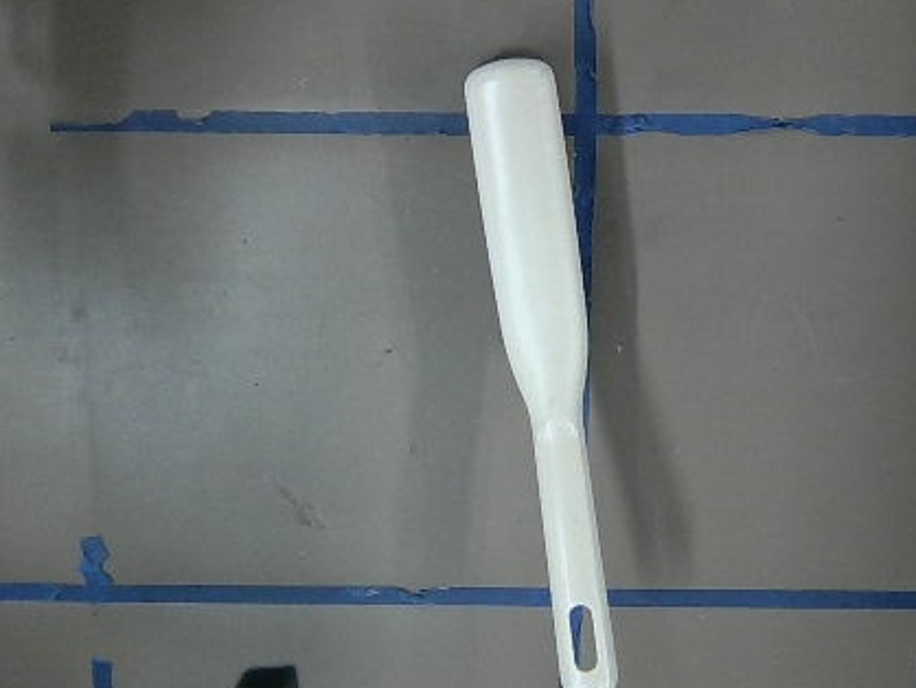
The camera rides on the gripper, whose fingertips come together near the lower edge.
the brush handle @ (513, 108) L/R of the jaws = left
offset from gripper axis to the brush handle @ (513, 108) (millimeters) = left by 18, up by 116
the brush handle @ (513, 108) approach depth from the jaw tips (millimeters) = 289
